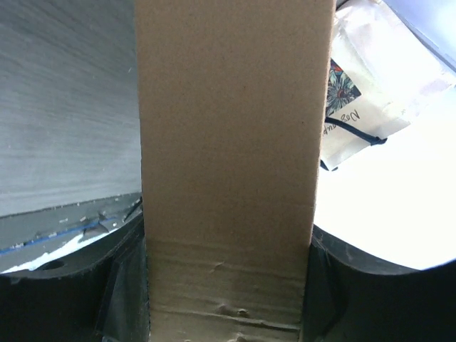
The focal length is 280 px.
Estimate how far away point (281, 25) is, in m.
0.070
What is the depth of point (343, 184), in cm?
83.6
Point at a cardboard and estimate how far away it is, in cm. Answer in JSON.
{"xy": [233, 71], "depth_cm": 7.4}
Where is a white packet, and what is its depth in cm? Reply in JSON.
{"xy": [385, 76], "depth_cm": 52.9}
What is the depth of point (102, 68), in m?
0.200
